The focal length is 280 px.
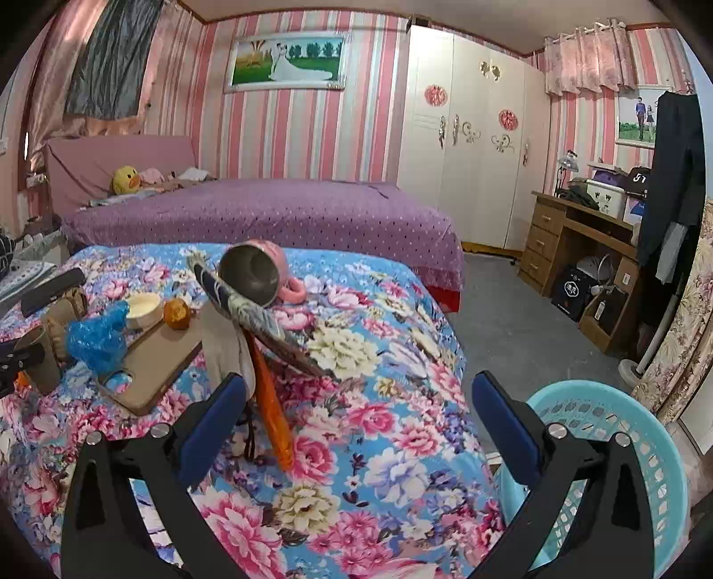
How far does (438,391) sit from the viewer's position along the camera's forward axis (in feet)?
0.680

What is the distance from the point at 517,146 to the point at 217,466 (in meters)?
2.920

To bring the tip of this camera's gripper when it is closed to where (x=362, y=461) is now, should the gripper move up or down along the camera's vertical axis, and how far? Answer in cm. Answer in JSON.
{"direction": "down", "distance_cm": 6.9}

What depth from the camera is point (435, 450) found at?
157mm

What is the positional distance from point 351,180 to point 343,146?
37.7 centimetres

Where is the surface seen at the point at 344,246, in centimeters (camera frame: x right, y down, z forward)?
(-4.5, -16.5, 98.8)

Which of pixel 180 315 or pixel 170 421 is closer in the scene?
pixel 170 421

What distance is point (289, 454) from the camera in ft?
0.431

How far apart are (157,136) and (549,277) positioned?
3.529 meters

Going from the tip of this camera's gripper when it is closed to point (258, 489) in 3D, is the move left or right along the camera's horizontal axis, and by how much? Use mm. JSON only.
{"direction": "left", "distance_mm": 58}

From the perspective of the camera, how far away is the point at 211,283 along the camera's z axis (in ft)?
0.510

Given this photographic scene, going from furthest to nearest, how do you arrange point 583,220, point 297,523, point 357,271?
point 583,220 > point 357,271 > point 297,523

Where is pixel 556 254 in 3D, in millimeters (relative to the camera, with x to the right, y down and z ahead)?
(1415, -270, 1564)

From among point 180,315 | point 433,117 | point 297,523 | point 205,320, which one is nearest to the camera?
point 297,523

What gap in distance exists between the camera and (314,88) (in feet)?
7.405

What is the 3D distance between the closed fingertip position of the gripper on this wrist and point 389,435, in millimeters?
76

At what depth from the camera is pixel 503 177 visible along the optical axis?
216.9cm

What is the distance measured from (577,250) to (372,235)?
5.402 ft

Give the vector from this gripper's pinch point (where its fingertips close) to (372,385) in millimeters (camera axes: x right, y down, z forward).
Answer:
(11, 38, 82)

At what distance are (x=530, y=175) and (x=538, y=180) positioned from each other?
12.3 centimetres

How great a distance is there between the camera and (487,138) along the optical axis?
79.29 inches

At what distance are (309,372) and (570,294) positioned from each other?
1941 millimetres

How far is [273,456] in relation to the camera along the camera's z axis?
0.144 m

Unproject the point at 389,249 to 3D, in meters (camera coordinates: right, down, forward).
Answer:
(0.118, -0.158, 0.997)

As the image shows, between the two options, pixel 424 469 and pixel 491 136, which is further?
pixel 491 136

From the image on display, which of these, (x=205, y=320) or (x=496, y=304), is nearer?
(x=205, y=320)

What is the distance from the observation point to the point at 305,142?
252.6 centimetres
